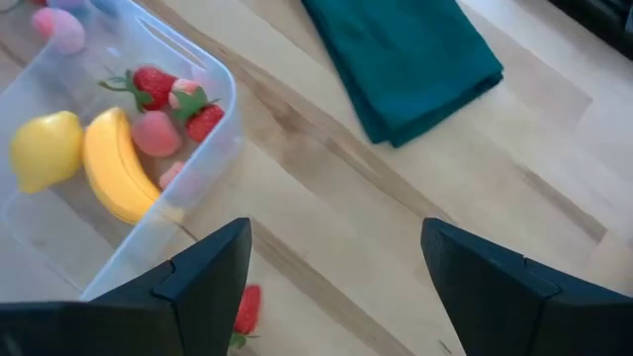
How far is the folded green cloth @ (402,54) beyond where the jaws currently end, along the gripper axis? The approach-axis offset between the TCP and the folded green cloth @ (402,54) is 0.193 m.
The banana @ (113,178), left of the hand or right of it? Aligning the TCP with the banana @ (113,178) requires a shift to the left.
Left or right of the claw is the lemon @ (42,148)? In the photo, the lemon @ (42,148) is found to the left of the gripper.
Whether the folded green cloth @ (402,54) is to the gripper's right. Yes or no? yes
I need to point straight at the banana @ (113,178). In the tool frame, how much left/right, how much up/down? The in-plane displacement from the gripper axis to the banana @ (113,178) amounts to 0.150 m left and 0.022 m down.
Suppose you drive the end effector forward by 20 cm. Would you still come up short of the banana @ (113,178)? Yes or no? no
